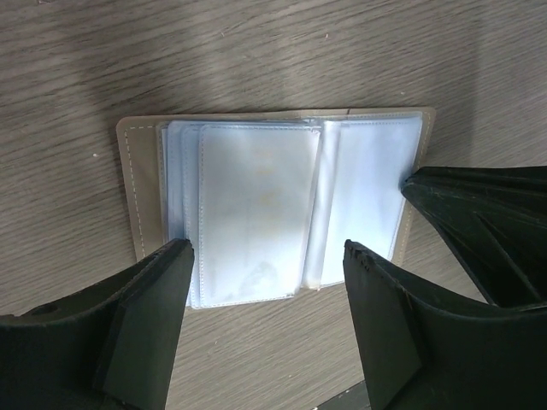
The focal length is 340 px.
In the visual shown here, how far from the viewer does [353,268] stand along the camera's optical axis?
0.434ft

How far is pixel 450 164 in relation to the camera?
0.206 meters

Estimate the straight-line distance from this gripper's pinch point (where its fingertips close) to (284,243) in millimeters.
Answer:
23

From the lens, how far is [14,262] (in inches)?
5.27

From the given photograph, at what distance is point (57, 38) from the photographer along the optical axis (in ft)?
0.356

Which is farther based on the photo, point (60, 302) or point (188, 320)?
point (188, 320)

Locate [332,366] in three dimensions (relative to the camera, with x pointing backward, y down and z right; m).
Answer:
(-0.255, 0.123, 0.045)

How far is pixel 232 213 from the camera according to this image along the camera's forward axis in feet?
0.501

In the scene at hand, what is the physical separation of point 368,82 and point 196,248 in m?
0.113

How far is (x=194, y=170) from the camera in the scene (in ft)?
0.455

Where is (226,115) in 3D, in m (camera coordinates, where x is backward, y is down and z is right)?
(-0.140, -0.038, -0.020)

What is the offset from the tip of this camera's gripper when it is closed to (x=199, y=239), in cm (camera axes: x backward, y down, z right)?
(-0.3, -0.3, -3.1)

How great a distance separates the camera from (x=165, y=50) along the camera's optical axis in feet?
0.400

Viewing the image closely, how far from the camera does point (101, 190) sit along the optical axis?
0.135 meters

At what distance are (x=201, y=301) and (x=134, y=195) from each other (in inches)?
2.47

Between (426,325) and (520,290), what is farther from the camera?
(520,290)

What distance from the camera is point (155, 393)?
102mm

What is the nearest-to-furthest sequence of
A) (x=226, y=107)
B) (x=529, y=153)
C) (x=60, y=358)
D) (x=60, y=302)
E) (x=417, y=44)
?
(x=60, y=358) < (x=60, y=302) < (x=226, y=107) < (x=417, y=44) < (x=529, y=153)

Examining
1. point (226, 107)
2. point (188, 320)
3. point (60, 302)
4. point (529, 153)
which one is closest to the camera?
point (60, 302)

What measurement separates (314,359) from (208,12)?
22.4 centimetres

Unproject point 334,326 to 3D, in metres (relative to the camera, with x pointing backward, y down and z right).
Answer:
(-0.234, 0.084, 0.042)

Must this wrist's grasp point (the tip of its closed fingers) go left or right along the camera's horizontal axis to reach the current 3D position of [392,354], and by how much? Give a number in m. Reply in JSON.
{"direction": "right", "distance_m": 0.035}

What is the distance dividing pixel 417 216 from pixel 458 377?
0.545 feet

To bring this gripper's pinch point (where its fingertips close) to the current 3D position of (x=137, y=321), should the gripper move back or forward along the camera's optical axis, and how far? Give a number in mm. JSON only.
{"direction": "back", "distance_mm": 62}

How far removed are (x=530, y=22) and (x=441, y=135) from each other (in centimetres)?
7.4

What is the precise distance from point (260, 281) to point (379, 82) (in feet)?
0.380

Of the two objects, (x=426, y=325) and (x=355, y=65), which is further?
(x=355, y=65)
